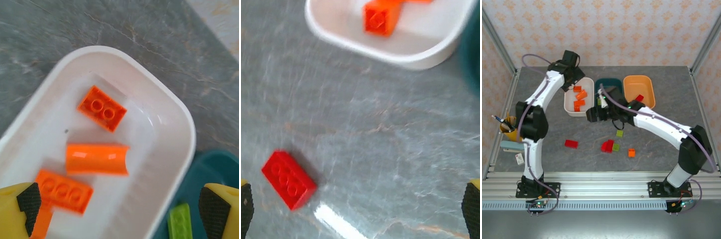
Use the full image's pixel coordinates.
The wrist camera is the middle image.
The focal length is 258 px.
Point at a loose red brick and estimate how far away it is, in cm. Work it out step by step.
Position in the image: (289, 179)
Edges: (270, 156), (306, 201)
Size in the image = √((306 − 270)² + (201 − 156)²) = 58 px
Physical size ≈ 6.7 cm
Depth = focal length × physical size ÷ size in the image = 258 × 6.7 ÷ 58 = 29.8 cm
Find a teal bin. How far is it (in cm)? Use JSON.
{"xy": [475, 37], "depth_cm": 21.5}
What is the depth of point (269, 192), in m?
0.317
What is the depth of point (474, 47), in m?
0.218
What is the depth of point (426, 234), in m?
0.237
